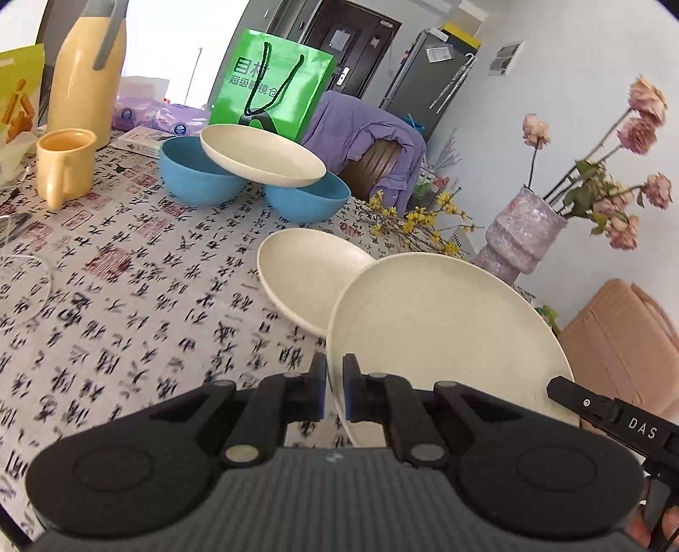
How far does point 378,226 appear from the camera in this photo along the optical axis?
1.929 feet

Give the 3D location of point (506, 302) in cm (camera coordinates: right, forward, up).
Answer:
(14.0, 23.5, -1.6)

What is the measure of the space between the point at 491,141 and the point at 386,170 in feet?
3.106

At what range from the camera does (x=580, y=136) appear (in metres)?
0.843

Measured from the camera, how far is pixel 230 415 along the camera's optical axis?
0.082 m

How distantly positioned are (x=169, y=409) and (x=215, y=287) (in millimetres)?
269

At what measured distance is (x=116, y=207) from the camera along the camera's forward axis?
339mm

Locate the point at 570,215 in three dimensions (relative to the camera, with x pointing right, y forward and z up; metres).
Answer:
(0.472, 0.498, 0.137)

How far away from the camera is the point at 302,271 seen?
1.366 feet

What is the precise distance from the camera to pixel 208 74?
211.1cm

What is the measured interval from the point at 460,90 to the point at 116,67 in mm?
2891

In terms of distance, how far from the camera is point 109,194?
1.143 ft

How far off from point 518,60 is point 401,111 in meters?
1.375

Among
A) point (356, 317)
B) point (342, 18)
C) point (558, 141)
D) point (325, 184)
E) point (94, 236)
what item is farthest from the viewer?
point (342, 18)

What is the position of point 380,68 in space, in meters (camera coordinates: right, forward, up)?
(0.630, 3.757, 3.080)

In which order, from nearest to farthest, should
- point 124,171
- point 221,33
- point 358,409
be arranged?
point 358,409
point 124,171
point 221,33

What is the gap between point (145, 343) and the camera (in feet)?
0.778

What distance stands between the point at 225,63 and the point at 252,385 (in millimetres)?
2859

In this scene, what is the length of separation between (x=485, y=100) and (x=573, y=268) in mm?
1649

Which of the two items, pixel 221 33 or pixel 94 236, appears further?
pixel 221 33

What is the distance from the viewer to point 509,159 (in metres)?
1.337

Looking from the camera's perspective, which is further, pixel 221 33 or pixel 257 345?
pixel 221 33

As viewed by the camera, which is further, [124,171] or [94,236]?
[124,171]
